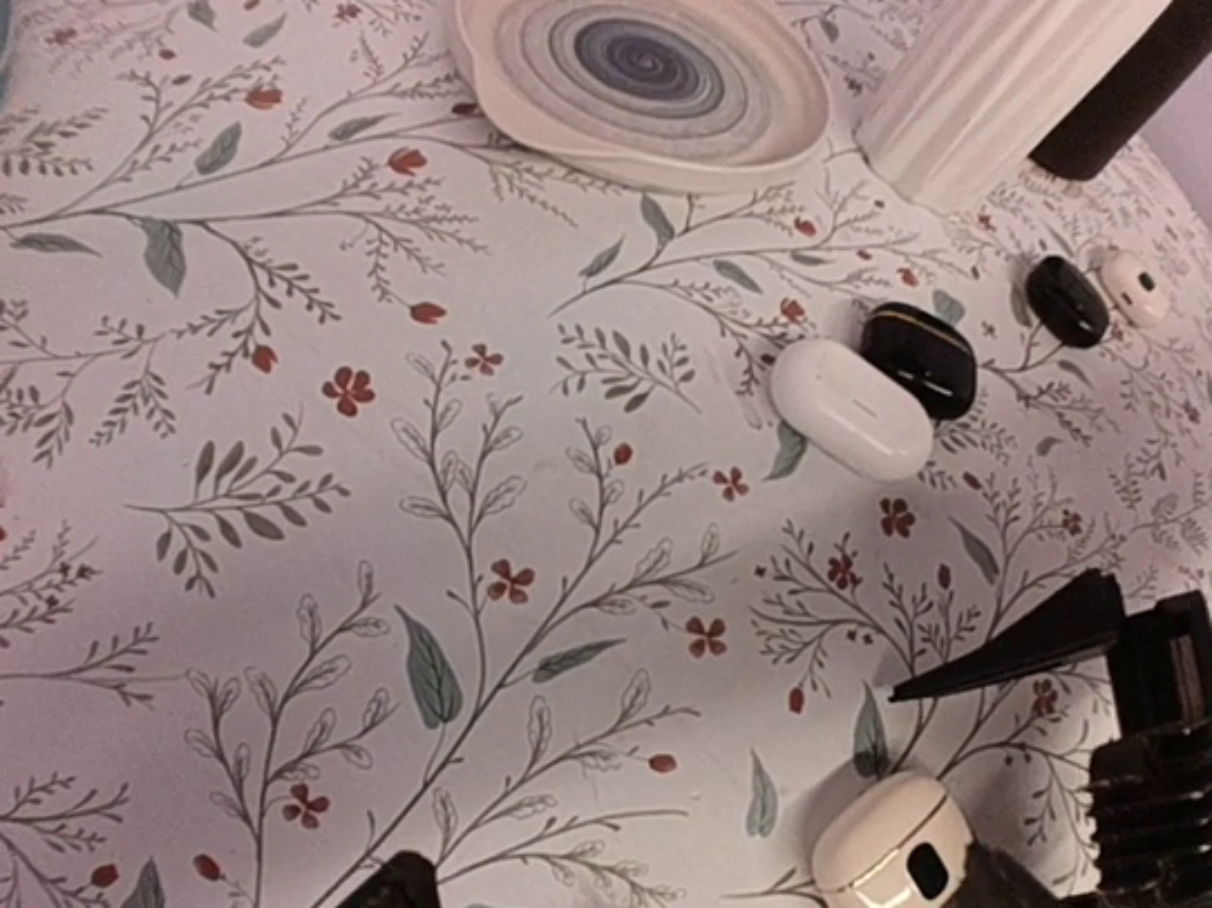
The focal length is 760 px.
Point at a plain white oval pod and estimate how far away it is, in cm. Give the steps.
Pixel: (862, 417)
Endpoints: (779, 356), (922, 464)
Span in pixels = √((922 − 779)² + (464 − 356)²) = 179 px
Actual span ≈ 6.5 cm
Distance from the camera = focal length × actual span / span in pixels = 760 × 6.5 / 179 = 27.6 cm
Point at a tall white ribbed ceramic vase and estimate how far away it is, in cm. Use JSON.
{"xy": [1009, 54], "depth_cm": 27.9}
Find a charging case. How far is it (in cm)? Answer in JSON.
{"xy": [891, 855], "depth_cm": 20.4}
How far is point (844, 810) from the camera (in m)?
0.22
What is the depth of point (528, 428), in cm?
23.9
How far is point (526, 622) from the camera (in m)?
0.21
